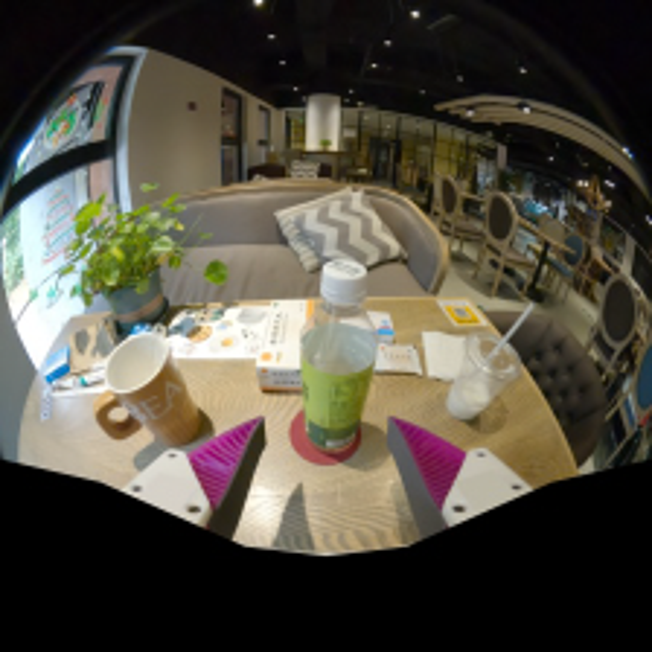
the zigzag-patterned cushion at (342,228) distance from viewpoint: 109cm
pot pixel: (138,304)
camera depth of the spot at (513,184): 392cm
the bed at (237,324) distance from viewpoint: Not in view
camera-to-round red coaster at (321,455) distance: 27cm
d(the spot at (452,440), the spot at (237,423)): 29cm
